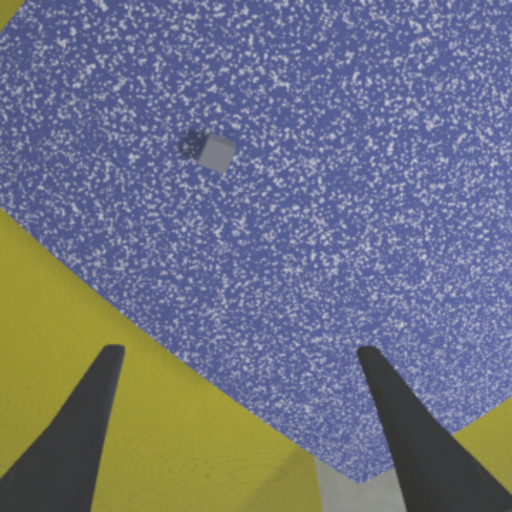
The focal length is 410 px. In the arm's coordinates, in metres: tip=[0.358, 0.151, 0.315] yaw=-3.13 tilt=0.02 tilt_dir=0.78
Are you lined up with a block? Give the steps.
Block: pixel (216, 152)
Where the gripper would land: (229, 133)
Offset right in the picture ≈ -0.012 m
Offset up in the picture ≈ -0.014 m
Picture right, in the arm's axes = (cos(yaw), sin(yaw)) = (cos(-3.13), sin(-3.13)) = (-1.000, -0.012)
Picture up, in the arm's axes = (-sin(yaw), cos(yaw)) = (0.012, -1.000)
Move = offset right × picture right + offset up × picture up = -0.012 × (-1.000, -0.012) + (-0.014) × (0.012, -1.000) = (0.012, 0.014) m
Goal = tip + move = (0.358, 0.151) + (0.012, 0.014) = (0.370, 0.165) m
Length of the move = √(0.012² + 0.014²) = 0.018 m
Lined up (within 0.02 m)? 0.018 < 0.02, so yes
